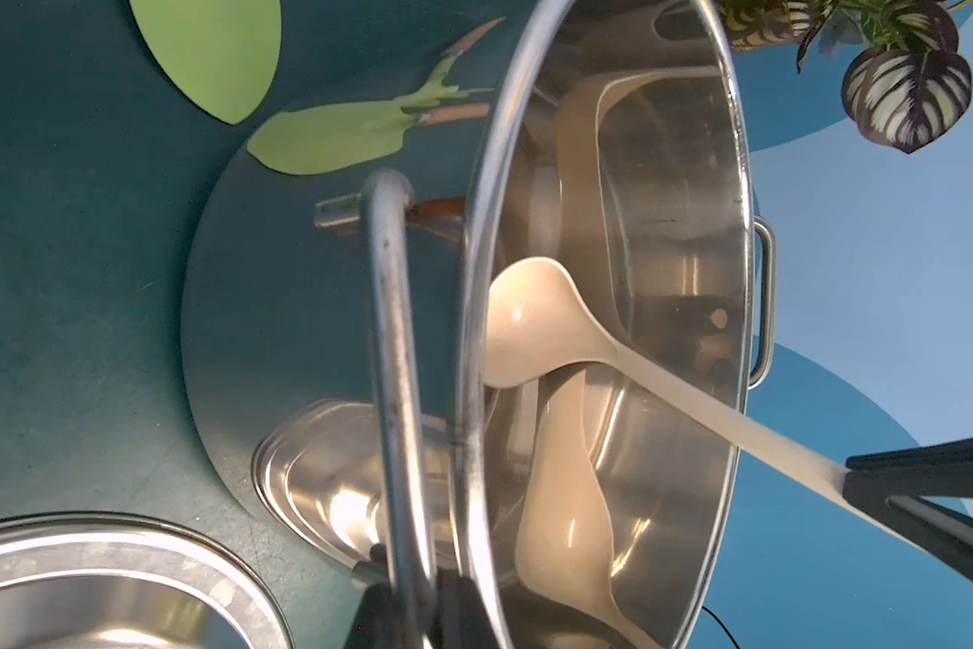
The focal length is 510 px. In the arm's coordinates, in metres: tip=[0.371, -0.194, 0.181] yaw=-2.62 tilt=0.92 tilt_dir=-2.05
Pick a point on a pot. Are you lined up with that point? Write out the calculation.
Pot: at (595, 185)
Going straight down, the gripper lands at: (429, 566)
Error right in the image ≈ 0.208 m
Error up in the image ≈ 0.094 m
Image right, in the arm's axes = (cos(yaw), sin(yaw)) = (cos(-2.62), sin(-2.62)) = (-0.867, -0.498)
Image up, in the arm's axes = (-sin(yaw), cos(yaw)) = (0.498, -0.867)
Move = error right × image right + error up × image up = 0.208 × (-0.867, -0.498) + 0.094 × (0.498, -0.867) = (-0.134, -0.185) m
New position = tip + move = (0.371, -0.194) + (-0.134, -0.185) = (0.237, -0.379) m
Length of the move = √((-0.134)² + (-0.185)²) = 0.228 m
Lined up (within 0.02 m)? 0.228 ≥ 0.02, so no
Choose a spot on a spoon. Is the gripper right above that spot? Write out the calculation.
Spoon: at (544, 330)
Going straight down, the gripper lands at: (429, 566)
Error right in the image ≈ 0.204 m
Error up in the image ≈ 0.014 m
Image right, in the arm's axes = (cos(yaw), sin(yaw)) = (cos(-2.62), sin(-2.62)) = (-0.867, -0.498)
Image up, in the arm's axes = (-sin(yaw), cos(yaw)) = (0.498, -0.867)
Move = error right × image right + error up × image up = 0.204 × (-0.867, -0.498) + 0.014 × (0.498, -0.867) = (-0.170, -0.114) m
New position = tip + move = (0.371, -0.194) + (-0.170, -0.114) = (0.201, -0.308) m
Length of the move = √((-0.170)² + (-0.114)²) = 0.205 m
Lined up (within 0.02 m)? 0.205 ≥ 0.02, so no
